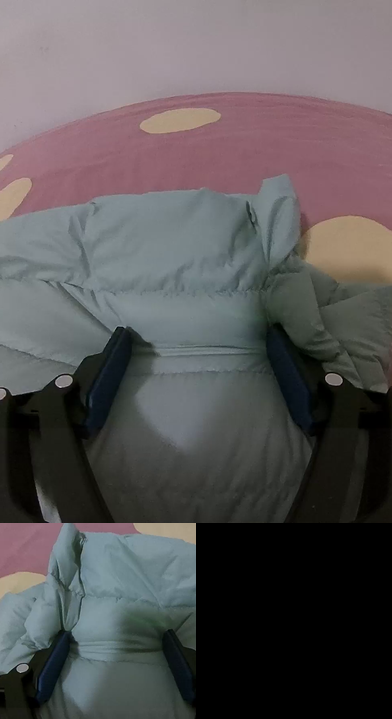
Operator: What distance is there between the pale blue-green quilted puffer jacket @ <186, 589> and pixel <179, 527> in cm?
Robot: ~14.2 centimetres.
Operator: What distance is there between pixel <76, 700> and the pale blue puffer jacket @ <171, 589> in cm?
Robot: ~9.6 centimetres.
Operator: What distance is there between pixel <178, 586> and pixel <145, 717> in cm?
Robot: ~8.9 centimetres.
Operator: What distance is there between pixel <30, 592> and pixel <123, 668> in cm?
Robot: ~9.0 centimetres.
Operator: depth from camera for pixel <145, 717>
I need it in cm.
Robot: ~8.5 centimetres.
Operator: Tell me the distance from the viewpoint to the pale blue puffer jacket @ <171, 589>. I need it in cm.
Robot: ~11.2 centimetres.
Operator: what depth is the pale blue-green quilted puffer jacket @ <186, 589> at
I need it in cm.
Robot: ~11.0 centimetres.
